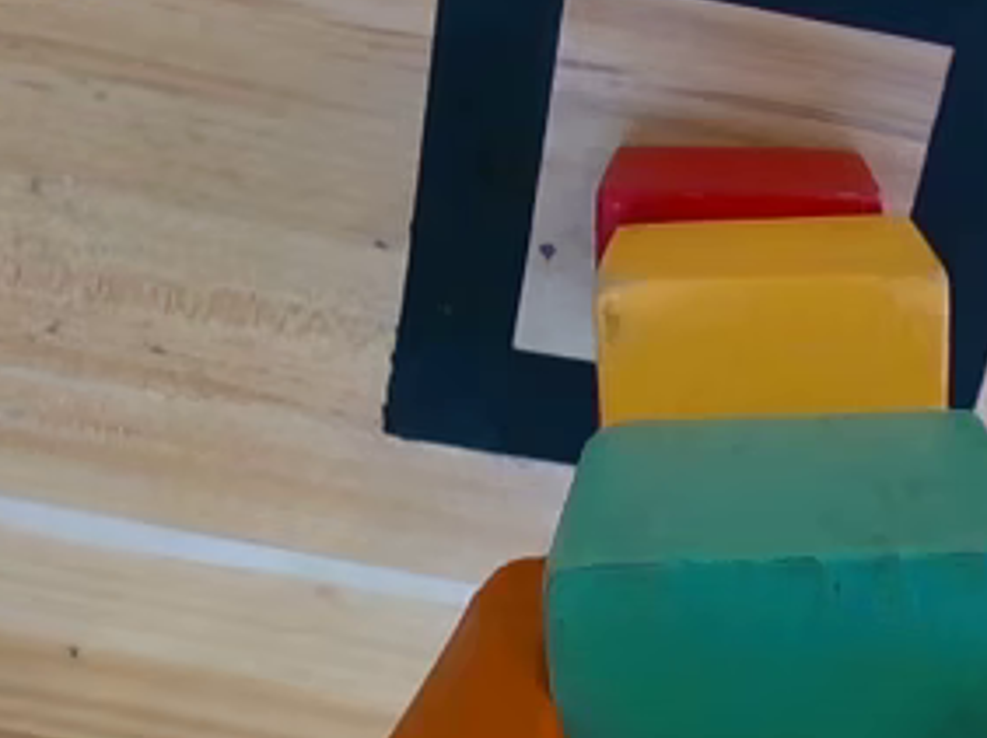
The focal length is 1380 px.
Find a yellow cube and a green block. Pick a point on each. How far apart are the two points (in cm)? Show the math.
Yellow cube: at (729, 316), depth ~ 15.5 cm
Green block: at (799, 606), depth ~ 10.9 cm
Offset in the image plane ~ 3.0 cm
Depth offset = 15.5 - 10.9 = 4.6 cm
Total distance = sqrt(offset in the image plane**2 + depth offset**2) = sqrt(3.0**2 + 4.6**2) = 5.5 cm
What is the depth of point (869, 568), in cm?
10.8
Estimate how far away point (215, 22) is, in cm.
22.0
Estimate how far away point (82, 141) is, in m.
0.228
